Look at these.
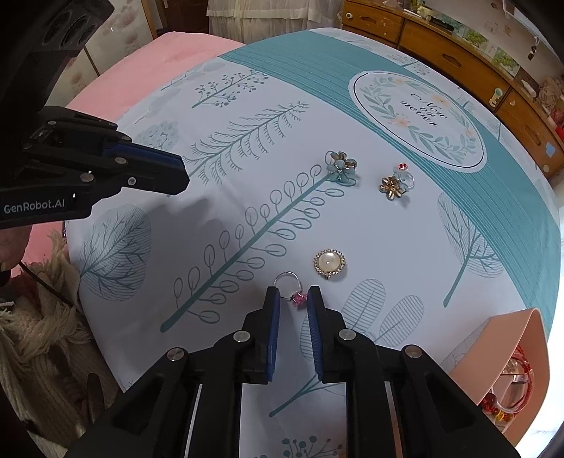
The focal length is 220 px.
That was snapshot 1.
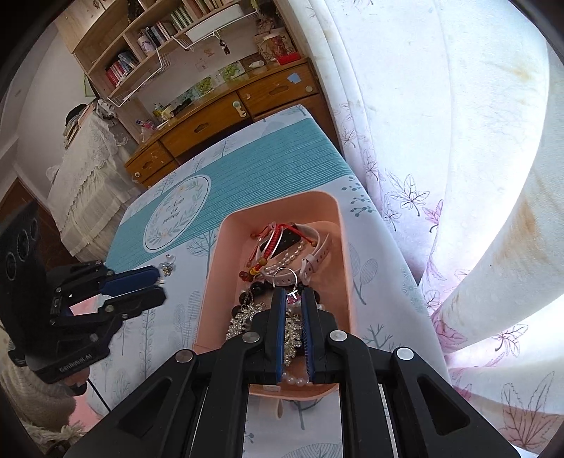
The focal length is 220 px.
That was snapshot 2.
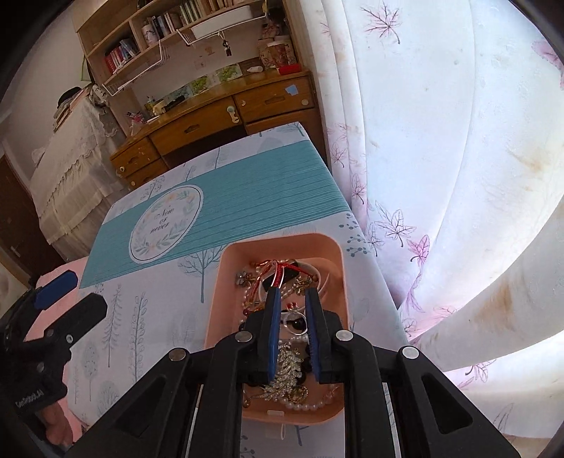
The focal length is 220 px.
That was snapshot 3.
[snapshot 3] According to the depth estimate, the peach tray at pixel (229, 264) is 24.1 centimetres from the camera.
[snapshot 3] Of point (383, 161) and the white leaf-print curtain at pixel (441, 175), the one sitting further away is point (383, 161).
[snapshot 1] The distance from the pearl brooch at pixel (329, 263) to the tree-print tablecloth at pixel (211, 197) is 10.2 centimetres.
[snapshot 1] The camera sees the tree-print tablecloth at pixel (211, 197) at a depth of 15.8 centimetres.
